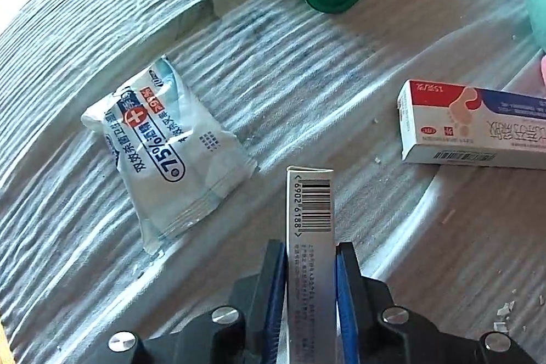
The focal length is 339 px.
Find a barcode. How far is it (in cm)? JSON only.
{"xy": [316, 204], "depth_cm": 12.1}
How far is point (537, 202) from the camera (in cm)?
17.0
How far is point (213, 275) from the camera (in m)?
0.160
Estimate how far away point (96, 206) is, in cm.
17.6
